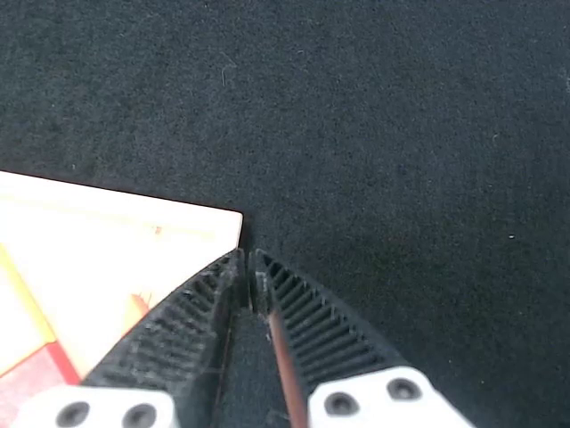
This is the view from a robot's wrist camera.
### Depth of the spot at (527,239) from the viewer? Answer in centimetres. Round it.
Roughly 18 cm.

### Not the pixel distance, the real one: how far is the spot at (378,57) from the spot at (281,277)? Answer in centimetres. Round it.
They're about 13 cm apart.

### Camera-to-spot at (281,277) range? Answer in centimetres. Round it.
It's roughly 12 cm from the lens.

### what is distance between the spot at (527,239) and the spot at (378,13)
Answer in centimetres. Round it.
The distance is about 13 cm.

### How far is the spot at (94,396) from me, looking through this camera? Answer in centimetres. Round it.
Depth: 7 cm.

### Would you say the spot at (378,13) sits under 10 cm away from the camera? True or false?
false

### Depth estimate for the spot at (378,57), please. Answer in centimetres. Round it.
I'd estimate 19 cm.

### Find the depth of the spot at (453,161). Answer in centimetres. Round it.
Roughly 18 cm from the viewpoint.

